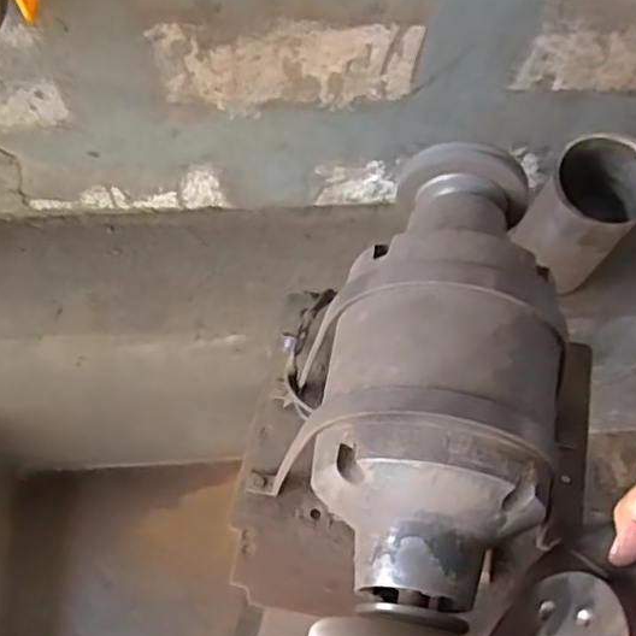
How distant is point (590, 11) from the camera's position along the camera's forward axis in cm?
84.7

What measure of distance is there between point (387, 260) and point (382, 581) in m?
0.21

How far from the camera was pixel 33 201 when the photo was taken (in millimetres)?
1024

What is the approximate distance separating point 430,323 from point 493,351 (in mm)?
43

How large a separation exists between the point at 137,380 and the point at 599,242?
2.277 ft

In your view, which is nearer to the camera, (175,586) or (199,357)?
(199,357)

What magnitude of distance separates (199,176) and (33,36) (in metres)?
0.26

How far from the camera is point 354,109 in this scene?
3.045 ft

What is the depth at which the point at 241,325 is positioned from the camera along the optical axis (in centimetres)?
101.2

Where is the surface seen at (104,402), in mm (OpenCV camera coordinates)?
(-361, 148, 1229)

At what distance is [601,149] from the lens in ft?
2.98

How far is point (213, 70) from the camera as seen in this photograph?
0.87 meters

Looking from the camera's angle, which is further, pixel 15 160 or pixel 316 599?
pixel 15 160

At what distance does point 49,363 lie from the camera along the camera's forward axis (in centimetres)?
105.5

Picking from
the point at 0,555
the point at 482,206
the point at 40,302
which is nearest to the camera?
the point at 482,206

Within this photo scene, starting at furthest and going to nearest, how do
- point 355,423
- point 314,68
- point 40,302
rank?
point 40,302 > point 314,68 > point 355,423

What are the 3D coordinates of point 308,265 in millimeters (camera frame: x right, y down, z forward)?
(-13, -66, 1027)

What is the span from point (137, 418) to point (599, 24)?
3.001ft

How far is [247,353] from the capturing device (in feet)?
3.49

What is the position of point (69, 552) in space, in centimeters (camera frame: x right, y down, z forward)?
(-44.6, 42.2, 126.9)

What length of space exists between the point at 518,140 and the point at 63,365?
701 mm

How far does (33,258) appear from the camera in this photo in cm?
100.9

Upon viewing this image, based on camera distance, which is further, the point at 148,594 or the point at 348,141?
the point at 148,594
